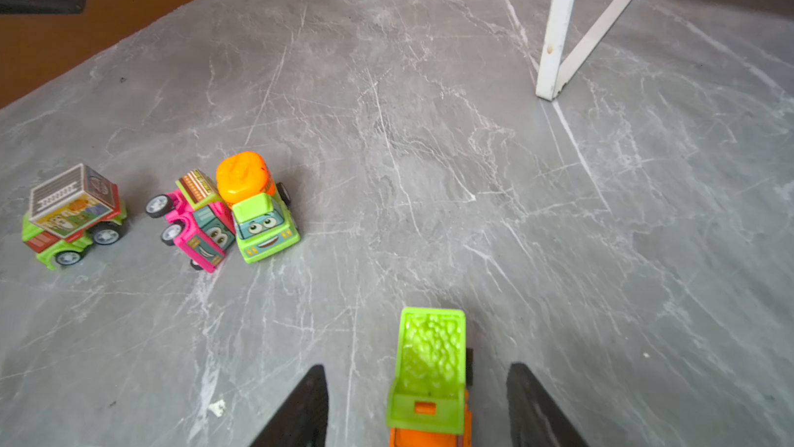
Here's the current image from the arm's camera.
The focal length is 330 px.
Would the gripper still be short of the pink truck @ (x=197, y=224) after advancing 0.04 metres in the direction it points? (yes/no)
Yes.
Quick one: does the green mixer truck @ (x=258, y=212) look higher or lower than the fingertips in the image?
In the image, the green mixer truck @ (x=258, y=212) appears higher than the fingertips.
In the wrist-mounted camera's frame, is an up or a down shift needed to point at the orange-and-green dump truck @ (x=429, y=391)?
In the picture, down.
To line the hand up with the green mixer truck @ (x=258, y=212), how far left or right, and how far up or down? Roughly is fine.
Move 0.08 metres to the left and 0.00 metres up.
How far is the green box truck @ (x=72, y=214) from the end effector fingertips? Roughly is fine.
I estimate 0.22 metres.
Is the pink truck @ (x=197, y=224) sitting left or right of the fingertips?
The answer is left.
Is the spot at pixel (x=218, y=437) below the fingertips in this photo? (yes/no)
Yes.
